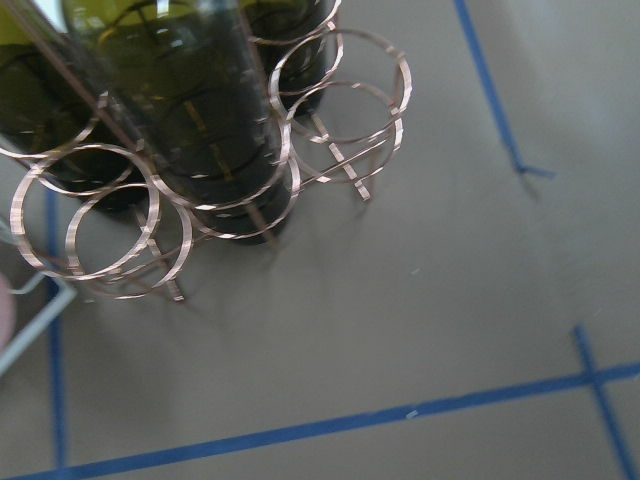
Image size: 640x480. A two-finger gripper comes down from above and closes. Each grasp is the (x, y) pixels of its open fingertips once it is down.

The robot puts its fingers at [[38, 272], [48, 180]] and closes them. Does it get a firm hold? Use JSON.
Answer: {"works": false, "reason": "blocked"}

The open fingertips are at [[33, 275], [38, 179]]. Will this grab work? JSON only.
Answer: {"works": false, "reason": "blocked"}

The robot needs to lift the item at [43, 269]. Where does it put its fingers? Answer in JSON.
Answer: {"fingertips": [[5, 243], [61, 235]]}

